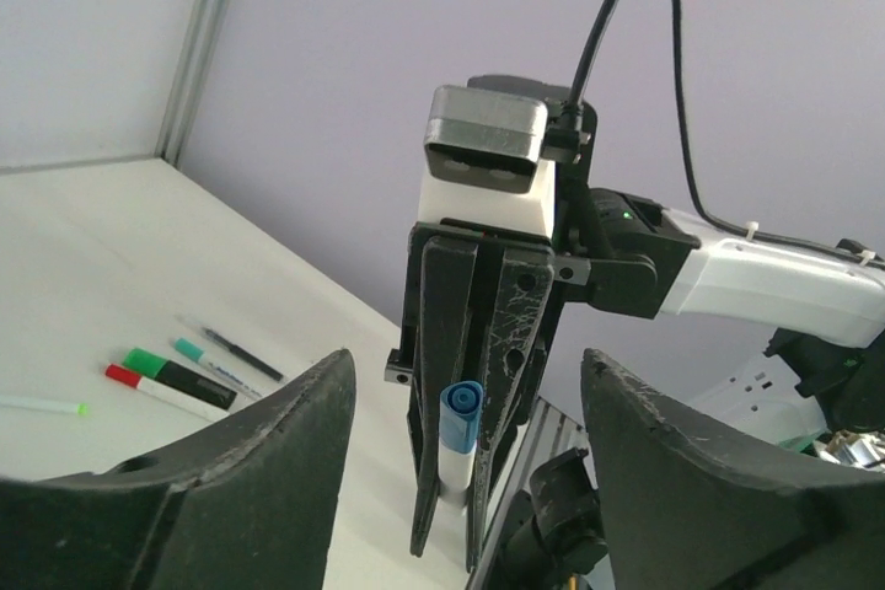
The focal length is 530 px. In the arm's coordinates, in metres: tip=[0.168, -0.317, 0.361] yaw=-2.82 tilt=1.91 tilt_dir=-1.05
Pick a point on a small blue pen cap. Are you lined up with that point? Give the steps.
Small blue pen cap: pixel (465, 393)
Going straight down, the gripper lands at: (440, 401)
Error right in the image: about 0.007 m
Error up in the image: about 0.006 m
Image right, in the arm's axes = (cos(yaw), sin(yaw)) = (cos(-2.82), sin(-2.82)) = (-0.949, -0.316)
Image up, in the arm's axes = (-sin(yaw), cos(yaw)) = (0.316, -0.949)
Move = error right * image right + error up * image up = 0.007 * (-0.949, -0.316) + 0.006 * (0.316, -0.949) = (-0.005, -0.008) m
New position = tip + move = (0.168, -0.317) + (-0.005, -0.008) = (0.163, -0.325) m
Length of the move = sqrt((-0.005)^2 + (-0.008)^2) = 0.009 m
Lined up (within 0.02 m)? 0.009 < 0.02, so yes
